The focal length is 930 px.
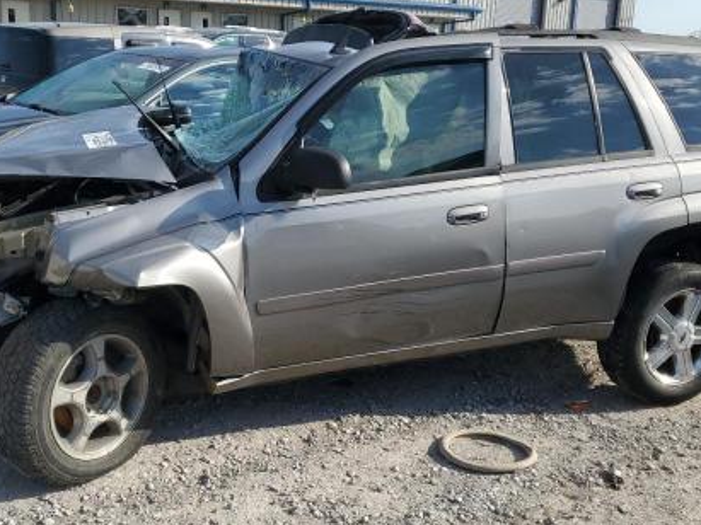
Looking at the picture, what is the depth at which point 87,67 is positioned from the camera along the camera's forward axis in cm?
858

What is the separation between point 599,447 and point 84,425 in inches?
97.6

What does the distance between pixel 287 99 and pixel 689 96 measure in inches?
90.9

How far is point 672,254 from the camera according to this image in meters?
5.37

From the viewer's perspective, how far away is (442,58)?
14.9 ft

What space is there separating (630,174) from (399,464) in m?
1.92

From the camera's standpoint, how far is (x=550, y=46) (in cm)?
485

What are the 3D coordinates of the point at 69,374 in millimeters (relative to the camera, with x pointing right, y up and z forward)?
(-1186, -471, 3919)

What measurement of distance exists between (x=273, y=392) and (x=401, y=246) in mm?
1249

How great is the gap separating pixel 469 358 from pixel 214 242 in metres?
2.26

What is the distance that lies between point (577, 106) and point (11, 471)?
327cm

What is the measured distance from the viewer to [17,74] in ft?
33.0

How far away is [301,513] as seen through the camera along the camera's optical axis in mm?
3874

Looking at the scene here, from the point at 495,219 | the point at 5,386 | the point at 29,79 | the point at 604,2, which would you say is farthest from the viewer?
the point at 604,2

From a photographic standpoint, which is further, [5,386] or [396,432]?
[396,432]

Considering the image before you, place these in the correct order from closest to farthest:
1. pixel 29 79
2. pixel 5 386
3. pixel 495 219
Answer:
pixel 5 386
pixel 495 219
pixel 29 79

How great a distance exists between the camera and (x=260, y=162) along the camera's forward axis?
13.7 feet

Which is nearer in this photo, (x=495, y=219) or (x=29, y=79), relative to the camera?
(x=495, y=219)

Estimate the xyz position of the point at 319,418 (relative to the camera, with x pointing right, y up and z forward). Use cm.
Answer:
(-16, -80, 477)

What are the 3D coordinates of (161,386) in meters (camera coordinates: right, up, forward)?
(-0.85, -0.56, 4.19)

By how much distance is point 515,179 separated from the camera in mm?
4578

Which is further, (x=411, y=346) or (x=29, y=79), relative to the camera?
(x=29, y=79)

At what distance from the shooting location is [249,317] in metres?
4.11
